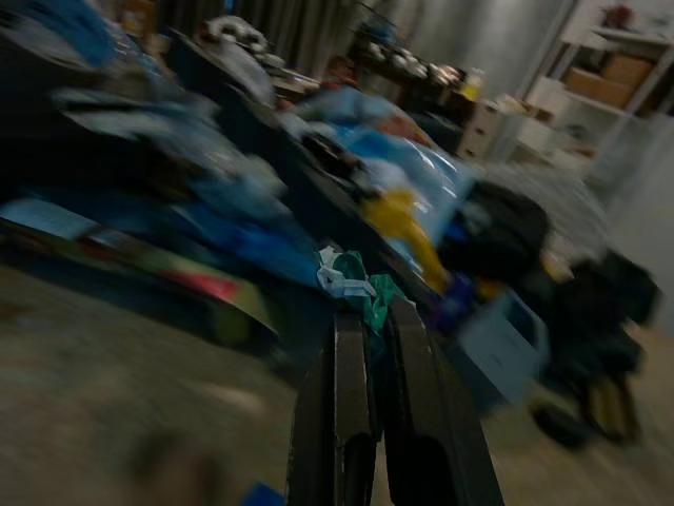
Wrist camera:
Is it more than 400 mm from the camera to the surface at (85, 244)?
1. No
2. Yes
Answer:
1
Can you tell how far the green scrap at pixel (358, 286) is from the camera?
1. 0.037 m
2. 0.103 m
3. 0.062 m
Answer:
2
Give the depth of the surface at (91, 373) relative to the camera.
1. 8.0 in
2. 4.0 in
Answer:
1
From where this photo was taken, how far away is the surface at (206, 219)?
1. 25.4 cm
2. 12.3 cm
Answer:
1
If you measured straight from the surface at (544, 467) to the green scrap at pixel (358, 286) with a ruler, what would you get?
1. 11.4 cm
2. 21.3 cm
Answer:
2
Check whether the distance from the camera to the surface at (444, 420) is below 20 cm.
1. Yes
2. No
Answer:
1
